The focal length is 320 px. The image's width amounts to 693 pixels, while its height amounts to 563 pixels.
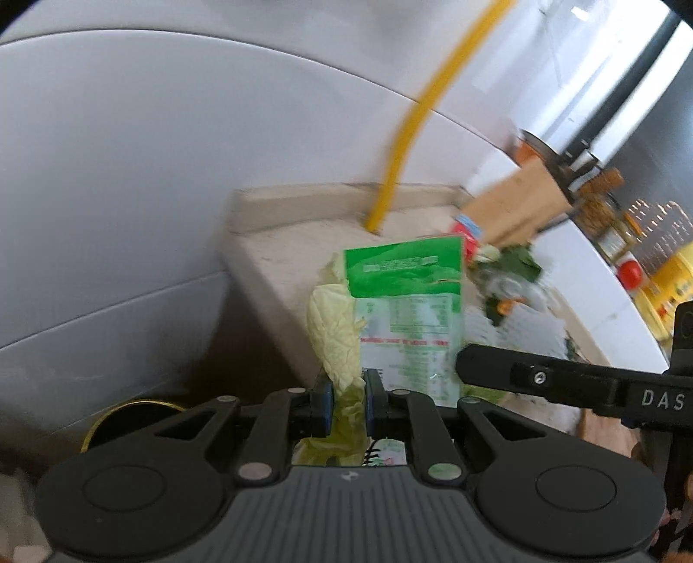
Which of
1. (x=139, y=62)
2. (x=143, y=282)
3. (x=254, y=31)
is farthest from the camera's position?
(x=143, y=282)

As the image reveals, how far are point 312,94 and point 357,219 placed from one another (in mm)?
204

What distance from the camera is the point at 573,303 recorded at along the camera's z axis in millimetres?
597

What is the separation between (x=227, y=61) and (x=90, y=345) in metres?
0.298

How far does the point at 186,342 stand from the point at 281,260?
0.692 ft

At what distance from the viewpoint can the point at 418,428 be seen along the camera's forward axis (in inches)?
2.91

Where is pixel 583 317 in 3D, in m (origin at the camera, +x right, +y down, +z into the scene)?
(0.534, 0.049, 0.586)

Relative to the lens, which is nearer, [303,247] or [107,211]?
[107,211]

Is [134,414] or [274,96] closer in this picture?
[274,96]

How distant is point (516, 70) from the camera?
0.384m

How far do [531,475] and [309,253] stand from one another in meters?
0.298

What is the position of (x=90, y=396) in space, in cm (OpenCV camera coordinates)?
(-34.4, 13.5, 31.0)

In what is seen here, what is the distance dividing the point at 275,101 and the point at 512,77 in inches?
17.38

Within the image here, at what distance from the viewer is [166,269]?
27.4cm

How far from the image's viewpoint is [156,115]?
0.508 feet

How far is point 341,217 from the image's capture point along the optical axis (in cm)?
39.8

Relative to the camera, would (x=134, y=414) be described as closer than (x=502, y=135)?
Yes

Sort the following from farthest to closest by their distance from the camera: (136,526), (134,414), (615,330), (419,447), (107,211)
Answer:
(615,330), (134,414), (107,211), (419,447), (136,526)

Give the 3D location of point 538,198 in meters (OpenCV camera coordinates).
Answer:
(0.348, -0.178, 0.497)

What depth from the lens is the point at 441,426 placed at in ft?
0.246

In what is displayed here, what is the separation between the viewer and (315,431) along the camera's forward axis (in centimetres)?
9.2

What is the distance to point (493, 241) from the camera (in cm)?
57.6

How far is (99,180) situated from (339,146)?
0.769 feet
